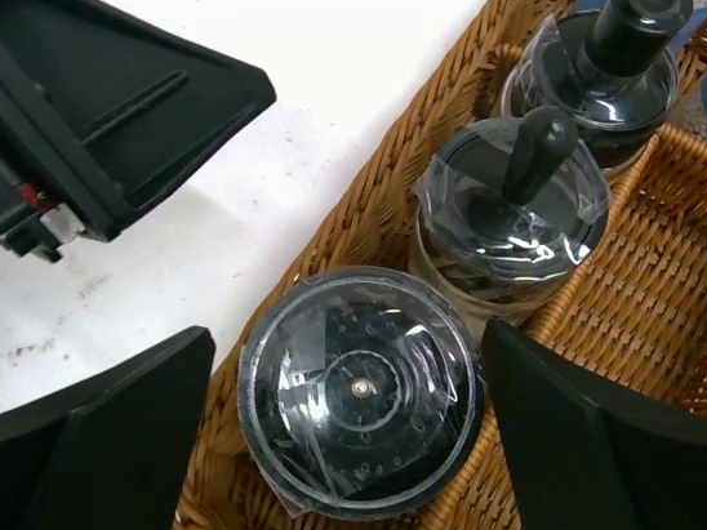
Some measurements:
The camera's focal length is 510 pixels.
Range to the surface at (683, 36), in cm?
Answer: 23.5
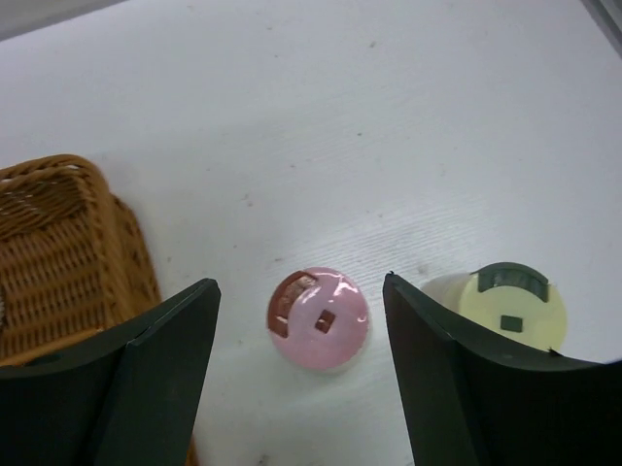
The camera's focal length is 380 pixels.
Range to the surface at (499, 280), in cm?
Answer: 17.2
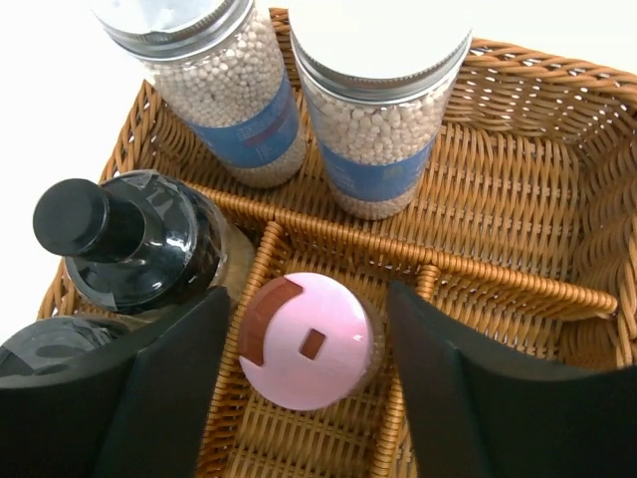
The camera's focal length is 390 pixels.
Range to the surface at (89, 450), in cm?
Answer: 6.2
